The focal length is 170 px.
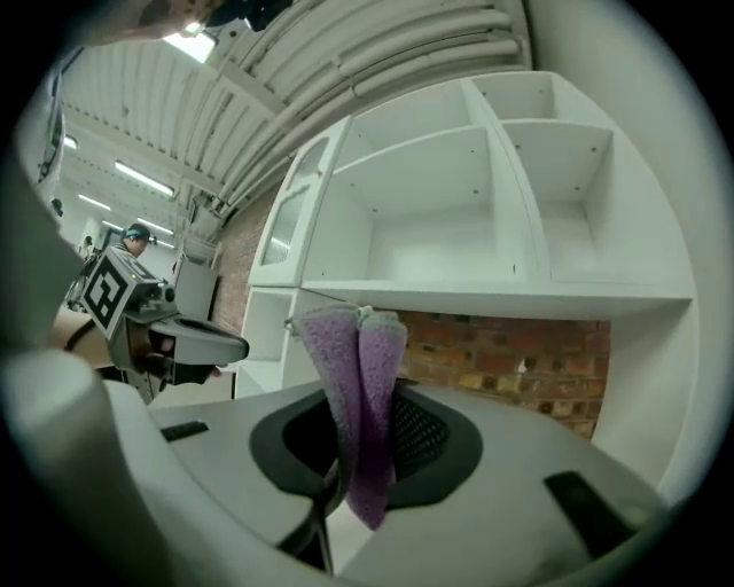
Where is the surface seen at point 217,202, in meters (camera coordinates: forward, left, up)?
(1.963, 2.288, 1.347)

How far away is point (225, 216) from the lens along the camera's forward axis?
2.370m

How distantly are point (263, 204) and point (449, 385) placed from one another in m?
2.221

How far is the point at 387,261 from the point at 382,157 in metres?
0.302

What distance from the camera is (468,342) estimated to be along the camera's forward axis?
0.434 meters

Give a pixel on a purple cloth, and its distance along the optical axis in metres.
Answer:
(360, 401), 0.082 metres

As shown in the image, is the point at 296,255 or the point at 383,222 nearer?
the point at 296,255

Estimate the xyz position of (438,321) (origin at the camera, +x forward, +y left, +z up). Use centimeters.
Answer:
(49.1, -21.2, -9.3)

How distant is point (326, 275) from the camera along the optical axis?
429 millimetres

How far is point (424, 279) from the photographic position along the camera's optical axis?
47.2cm

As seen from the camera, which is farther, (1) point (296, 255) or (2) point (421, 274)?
(2) point (421, 274)

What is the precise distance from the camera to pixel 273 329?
572mm

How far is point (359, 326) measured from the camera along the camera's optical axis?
0.299 ft

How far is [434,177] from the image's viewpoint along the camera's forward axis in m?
0.374

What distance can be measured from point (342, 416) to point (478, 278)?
0.443 metres

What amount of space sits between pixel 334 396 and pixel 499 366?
19.63 inches

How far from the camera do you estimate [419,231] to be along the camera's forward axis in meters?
0.513

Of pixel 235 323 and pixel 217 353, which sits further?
pixel 235 323
